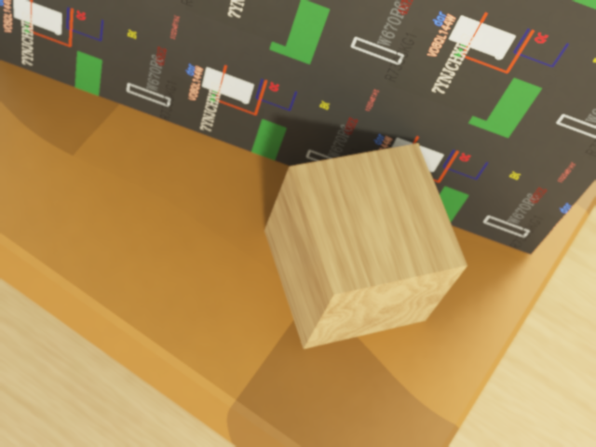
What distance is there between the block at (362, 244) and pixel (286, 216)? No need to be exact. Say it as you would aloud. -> twenty-nine millimetres
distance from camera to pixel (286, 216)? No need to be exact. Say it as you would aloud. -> three hundred forty-eight millimetres
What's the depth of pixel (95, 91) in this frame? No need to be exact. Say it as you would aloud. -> three hundred eighty millimetres
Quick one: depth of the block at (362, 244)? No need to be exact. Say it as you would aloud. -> three hundred thirty millimetres
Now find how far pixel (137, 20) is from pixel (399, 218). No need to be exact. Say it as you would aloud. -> ninety-four millimetres
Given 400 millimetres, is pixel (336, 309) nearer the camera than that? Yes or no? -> yes
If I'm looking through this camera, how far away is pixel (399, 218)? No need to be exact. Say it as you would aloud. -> three hundred thirty-six millimetres
